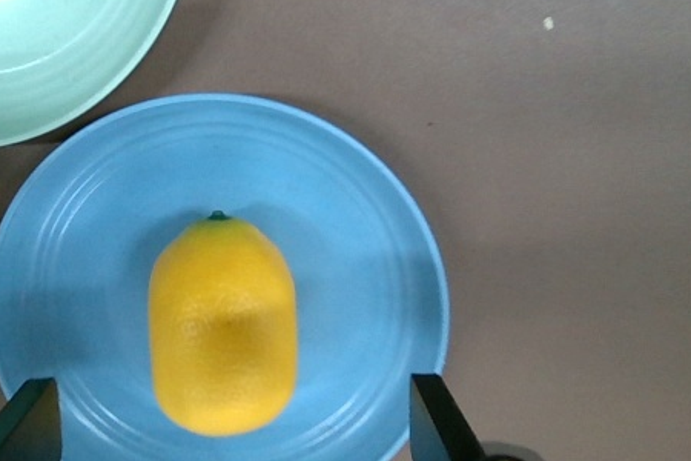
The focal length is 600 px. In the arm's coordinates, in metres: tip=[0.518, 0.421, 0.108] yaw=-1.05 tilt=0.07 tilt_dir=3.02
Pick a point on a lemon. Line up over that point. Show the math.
Lemon: at (220, 298)
Where the gripper would land: (248, 315)
Error right in the image ≈ -0.009 m
Error up in the image ≈ 0.006 m
Image right, in the arm's axes = (cos(yaw), sin(yaw)) = (cos(-1.05), sin(-1.05)) = (0.498, -0.867)
Image up, in the arm's axes = (-sin(yaw), cos(yaw)) = (0.867, 0.498)
Move = error right × image right + error up × image up = -0.009 × (0.498, -0.867) + 0.006 × (0.867, 0.498) = (0.001, 0.011) m
New position = tip + move = (0.518, 0.421) + (0.001, 0.011) = (0.519, 0.432) m
Length of the move = √(0.001² + 0.011²) = 0.011 m
Lined up to begin with (within 0.02 m)? 0.011 < 0.02, so yes
